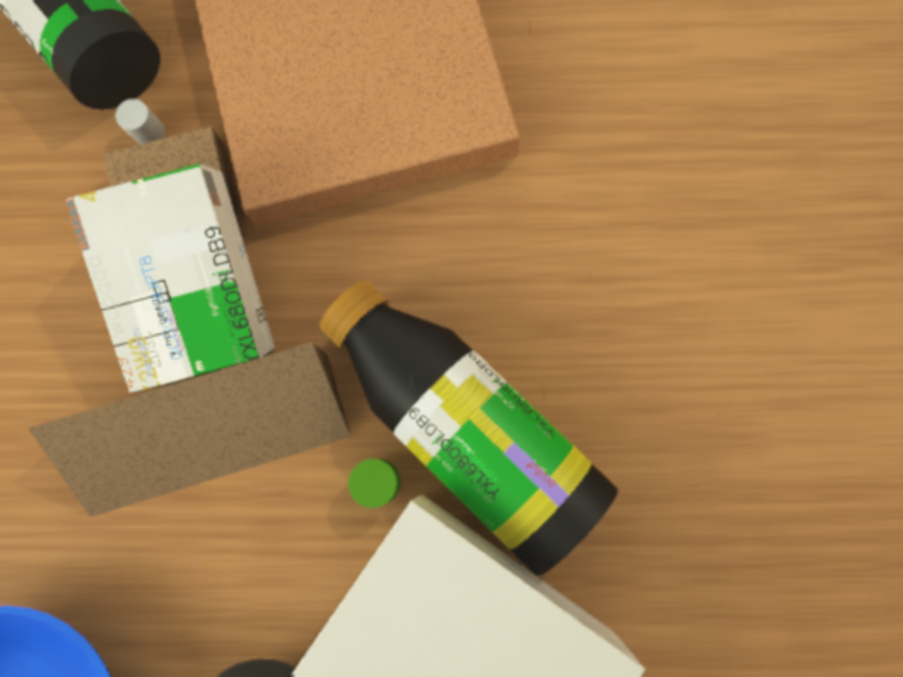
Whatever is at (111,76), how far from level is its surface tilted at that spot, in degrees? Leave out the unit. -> 90
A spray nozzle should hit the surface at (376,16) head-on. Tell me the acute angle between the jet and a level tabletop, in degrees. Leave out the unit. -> 90
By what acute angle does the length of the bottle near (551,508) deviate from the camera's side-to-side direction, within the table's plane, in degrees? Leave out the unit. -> 44
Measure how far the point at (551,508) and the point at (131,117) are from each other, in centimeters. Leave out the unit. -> 26.6
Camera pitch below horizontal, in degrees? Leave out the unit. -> 80
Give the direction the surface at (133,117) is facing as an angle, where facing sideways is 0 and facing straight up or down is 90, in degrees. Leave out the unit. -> 89
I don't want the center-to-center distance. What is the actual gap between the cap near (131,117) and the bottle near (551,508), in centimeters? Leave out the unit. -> 13.5
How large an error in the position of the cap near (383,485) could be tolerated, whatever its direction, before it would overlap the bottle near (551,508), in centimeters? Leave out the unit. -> 1.1
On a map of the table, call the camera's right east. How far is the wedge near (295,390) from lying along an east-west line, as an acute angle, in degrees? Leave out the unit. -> 17
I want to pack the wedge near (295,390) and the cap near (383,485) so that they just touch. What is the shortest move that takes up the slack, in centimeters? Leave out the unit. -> 1.4
